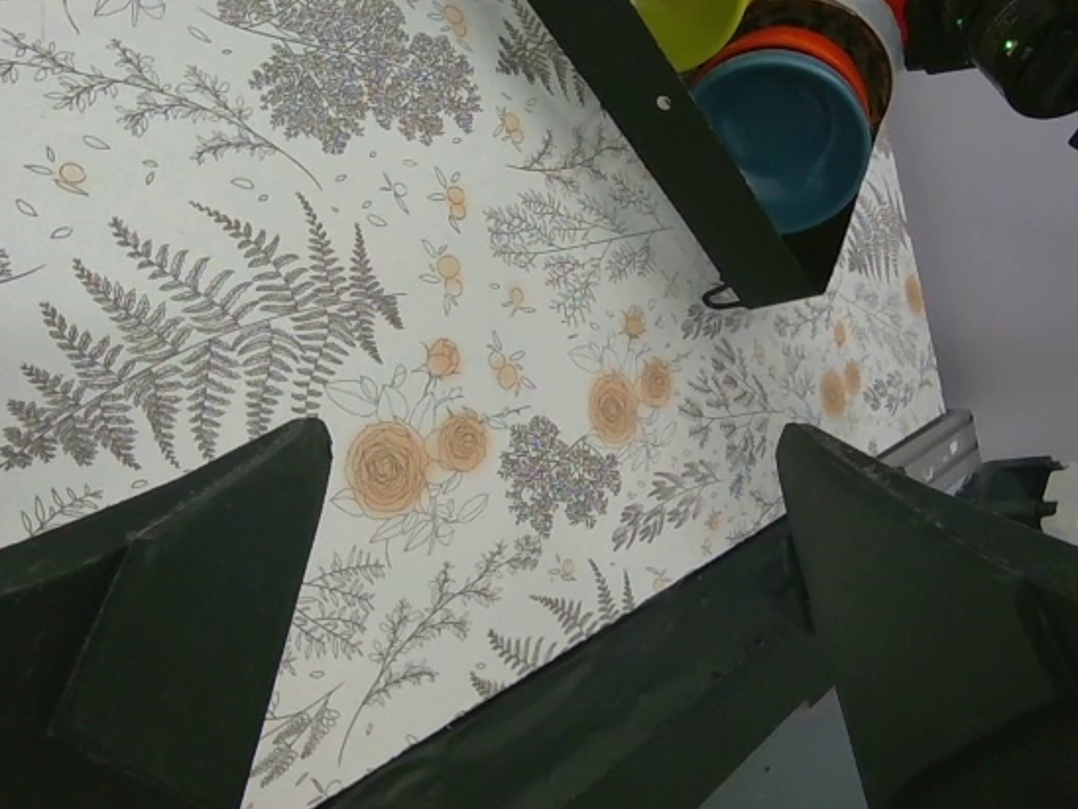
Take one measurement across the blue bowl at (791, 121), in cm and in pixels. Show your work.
Physical span ≈ 10.7 cm
Edges: (747, 53), (845, 206)
Span in the image = √((845 - 747)² + (206 - 53)²) = 182 px
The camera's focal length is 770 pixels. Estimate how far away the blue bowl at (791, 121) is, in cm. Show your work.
Depth = focal length · physical span / span in the image = 770 · 10.7 / 182 = 45.3 cm
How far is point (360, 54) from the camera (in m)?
0.346
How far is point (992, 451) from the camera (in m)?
0.803
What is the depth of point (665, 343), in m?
0.470
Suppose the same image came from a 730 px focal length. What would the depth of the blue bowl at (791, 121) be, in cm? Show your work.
Depth = focal length · physical span / span in the image = 730 · 10.7 / 182 = 42.9 cm
